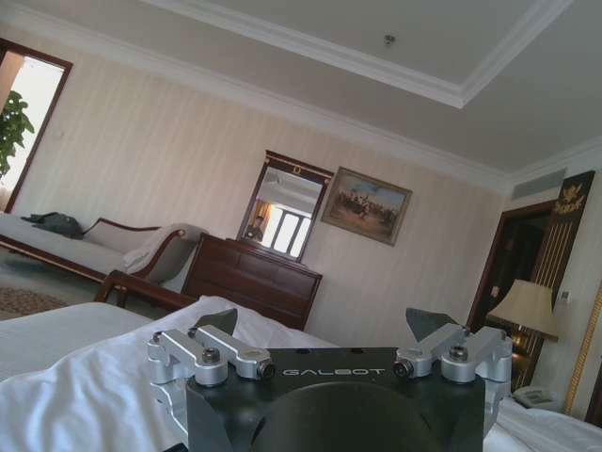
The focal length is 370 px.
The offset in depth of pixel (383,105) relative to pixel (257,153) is -55 cm.
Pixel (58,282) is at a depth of 323 cm.
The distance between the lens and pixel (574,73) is 216 cm.
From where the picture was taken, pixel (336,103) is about 360 cm away.
